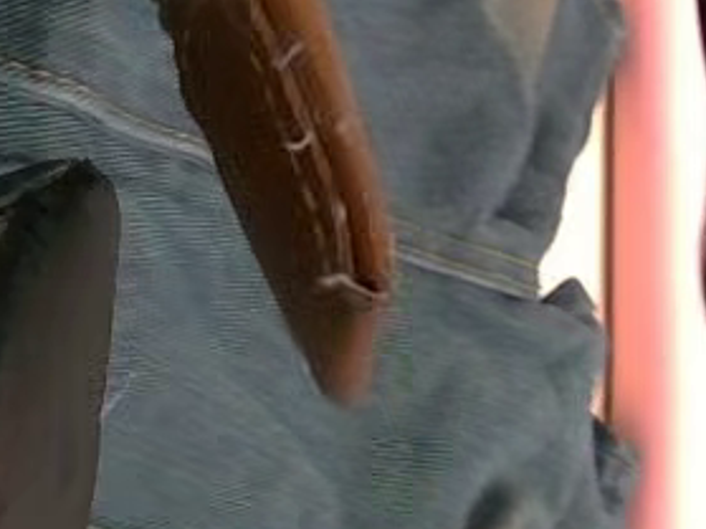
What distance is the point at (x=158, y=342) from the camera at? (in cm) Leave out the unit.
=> 20.8
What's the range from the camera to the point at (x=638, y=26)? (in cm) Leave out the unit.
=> 46.6
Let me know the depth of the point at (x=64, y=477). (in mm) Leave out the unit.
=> 83
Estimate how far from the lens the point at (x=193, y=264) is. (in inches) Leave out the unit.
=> 8.5
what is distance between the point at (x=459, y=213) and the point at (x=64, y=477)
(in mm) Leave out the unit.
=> 223
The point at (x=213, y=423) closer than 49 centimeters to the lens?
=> Yes
